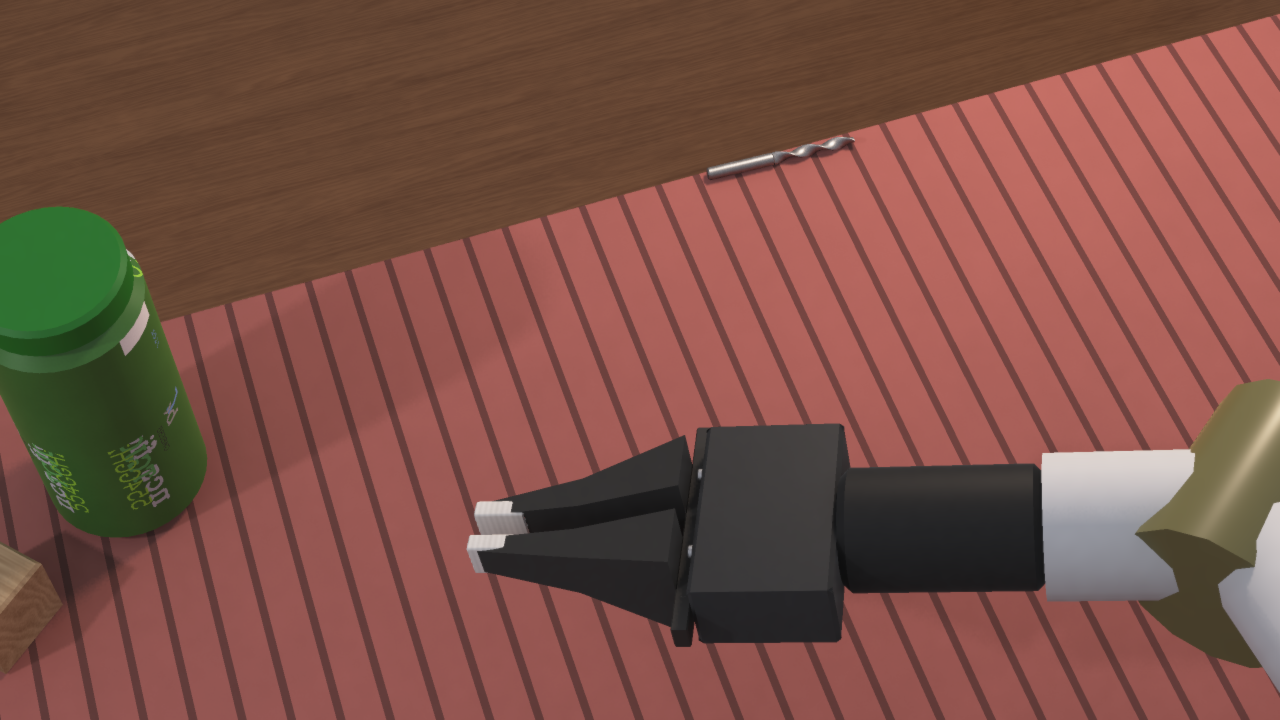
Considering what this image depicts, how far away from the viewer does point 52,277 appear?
80.2 cm

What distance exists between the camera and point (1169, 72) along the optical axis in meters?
1.04

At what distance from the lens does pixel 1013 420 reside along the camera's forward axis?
36.44 inches

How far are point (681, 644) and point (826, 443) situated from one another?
0.289ft

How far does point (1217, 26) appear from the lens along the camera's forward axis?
2.10 meters

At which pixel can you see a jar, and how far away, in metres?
(93,376), 0.811 metres

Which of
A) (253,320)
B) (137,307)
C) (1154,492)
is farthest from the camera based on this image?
(253,320)

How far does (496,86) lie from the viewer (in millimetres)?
2090

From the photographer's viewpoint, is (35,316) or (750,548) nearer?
(750,548)

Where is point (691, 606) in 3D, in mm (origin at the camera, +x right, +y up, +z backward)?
(17, -83, -732)

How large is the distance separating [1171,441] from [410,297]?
33.8cm

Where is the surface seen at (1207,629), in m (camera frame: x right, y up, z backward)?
(0.188, -0.089, -0.718)

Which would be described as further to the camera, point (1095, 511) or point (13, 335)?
point (13, 335)

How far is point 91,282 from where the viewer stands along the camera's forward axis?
0.80m

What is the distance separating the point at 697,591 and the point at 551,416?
22.5cm

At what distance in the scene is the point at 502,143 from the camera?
2.05 meters

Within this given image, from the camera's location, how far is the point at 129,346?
0.82m

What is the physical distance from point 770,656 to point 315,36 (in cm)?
139.4
